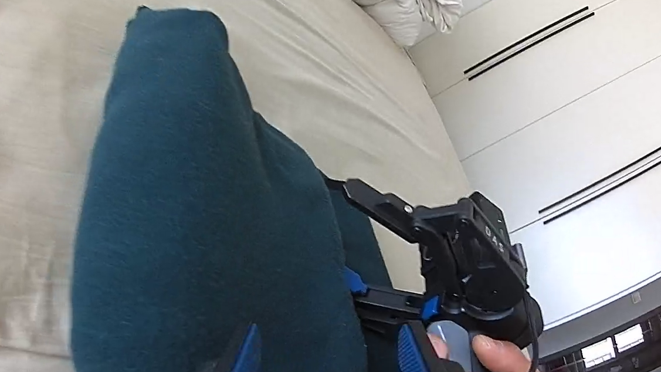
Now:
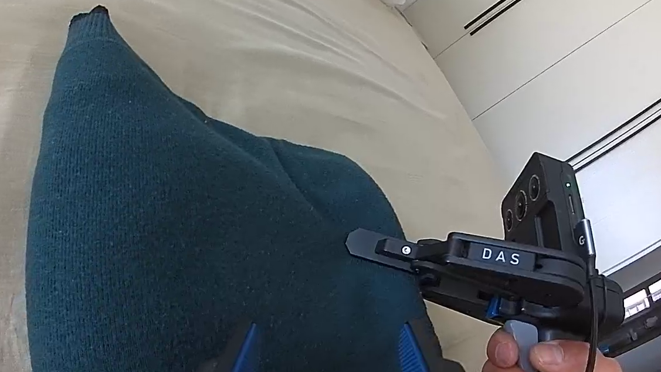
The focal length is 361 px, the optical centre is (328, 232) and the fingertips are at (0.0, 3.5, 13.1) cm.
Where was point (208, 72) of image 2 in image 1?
[261, 90]
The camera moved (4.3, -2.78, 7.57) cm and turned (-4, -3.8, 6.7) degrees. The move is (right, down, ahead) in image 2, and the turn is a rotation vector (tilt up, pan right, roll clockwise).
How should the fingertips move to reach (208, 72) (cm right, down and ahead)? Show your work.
In image 1: (261, 90)
Lens distortion: too large to triangulate
Depth ≈ 27.9 cm
Right of the camera ≈ -10.5 cm
Down from the camera ≈ -13.9 cm
Offset = (right, down, depth) - fingertips = (-10.5, -13.9, 27.9) - (0.0, 3.5, 13.1) = (-10.5, -17.4, 14.8) cm
Between the fingers? no
